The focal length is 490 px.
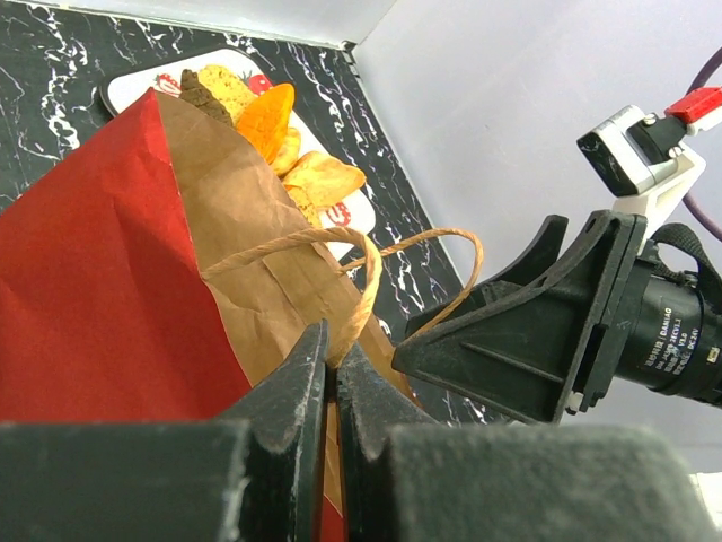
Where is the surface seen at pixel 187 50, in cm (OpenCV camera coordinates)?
(-24.5, -31.2, 67.8)

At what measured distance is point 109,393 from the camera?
212 millimetres

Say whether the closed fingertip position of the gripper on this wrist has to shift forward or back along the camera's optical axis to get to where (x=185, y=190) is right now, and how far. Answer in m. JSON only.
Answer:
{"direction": "forward", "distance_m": 0.063}

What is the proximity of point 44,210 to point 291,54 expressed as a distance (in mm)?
685

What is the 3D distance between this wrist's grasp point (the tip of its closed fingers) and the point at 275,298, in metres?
0.058

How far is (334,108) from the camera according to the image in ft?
2.732

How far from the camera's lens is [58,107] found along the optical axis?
520 mm

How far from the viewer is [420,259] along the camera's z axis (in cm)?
80.3

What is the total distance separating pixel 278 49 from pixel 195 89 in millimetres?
291

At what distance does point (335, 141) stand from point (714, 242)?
0.544 meters

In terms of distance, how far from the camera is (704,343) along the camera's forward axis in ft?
0.771

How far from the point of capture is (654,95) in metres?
0.650

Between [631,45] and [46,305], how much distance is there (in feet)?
2.423

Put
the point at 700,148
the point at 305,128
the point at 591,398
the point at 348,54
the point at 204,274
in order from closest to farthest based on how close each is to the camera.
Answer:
1. the point at 204,274
2. the point at 591,398
3. the point at 700,148
4. the point at 305,128
5. the point at 348,54

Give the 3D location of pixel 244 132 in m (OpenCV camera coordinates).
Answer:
(-0.145, -0.171, 0.600)

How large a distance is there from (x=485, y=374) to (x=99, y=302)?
0.182 meters

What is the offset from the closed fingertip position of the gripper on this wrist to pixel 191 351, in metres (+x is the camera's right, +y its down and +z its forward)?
(-0.061, 0.013, 0.049)

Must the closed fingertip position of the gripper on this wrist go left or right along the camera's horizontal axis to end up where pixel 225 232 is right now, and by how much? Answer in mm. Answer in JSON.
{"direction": "left", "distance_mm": 49}

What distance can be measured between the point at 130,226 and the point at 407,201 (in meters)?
0.675

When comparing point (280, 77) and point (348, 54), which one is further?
point (348, 54)

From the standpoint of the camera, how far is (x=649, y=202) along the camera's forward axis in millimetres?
238

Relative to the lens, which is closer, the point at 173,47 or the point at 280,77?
the point at 173,47

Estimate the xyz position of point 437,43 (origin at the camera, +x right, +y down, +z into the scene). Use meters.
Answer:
(0.131, -0.394, 0.853)

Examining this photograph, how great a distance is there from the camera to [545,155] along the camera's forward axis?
0.759 meters

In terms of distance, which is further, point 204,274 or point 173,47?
point 173,47

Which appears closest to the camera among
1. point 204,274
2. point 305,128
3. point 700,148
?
point 204,274

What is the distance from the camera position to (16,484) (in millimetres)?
30
